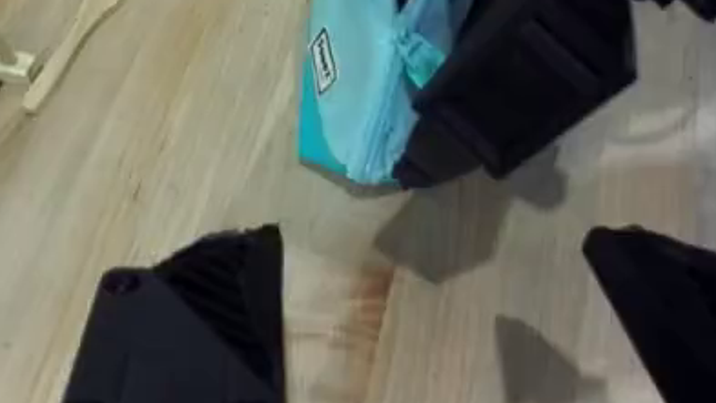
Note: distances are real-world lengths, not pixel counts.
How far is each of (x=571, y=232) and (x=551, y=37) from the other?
0.152 m

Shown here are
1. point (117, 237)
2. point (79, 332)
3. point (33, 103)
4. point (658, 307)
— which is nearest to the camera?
point (658, 307)

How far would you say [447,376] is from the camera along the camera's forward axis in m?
0.317

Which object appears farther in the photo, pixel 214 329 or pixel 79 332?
pixel 79 332

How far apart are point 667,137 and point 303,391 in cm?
23.4

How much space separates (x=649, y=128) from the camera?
375mm

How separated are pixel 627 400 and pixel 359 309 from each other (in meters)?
0.126

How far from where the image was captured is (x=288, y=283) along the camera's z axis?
33.5 centimetres

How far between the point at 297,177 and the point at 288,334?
8.6 centimetres

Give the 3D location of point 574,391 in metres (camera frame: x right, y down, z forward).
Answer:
(0.098, 0.086, 0.316)

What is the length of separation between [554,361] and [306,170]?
0.510 ft

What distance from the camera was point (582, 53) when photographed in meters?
0.219

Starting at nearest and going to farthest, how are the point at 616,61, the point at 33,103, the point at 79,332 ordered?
the point at 616,61, the point at 79,332, the point at 33,103

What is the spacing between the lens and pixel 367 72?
1.003 feet

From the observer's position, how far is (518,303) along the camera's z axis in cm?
33.3

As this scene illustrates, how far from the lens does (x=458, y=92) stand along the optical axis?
246 mm

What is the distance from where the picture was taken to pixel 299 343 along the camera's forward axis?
323 mm

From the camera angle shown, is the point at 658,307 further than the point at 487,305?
No

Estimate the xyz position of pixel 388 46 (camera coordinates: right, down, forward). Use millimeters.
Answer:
(13, -67, 291)

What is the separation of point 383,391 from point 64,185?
0.205m

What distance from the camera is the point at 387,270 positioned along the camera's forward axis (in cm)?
33.8

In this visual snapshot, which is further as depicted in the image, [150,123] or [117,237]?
[150,123]

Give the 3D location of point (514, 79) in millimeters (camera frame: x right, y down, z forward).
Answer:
(53, -41, 232)
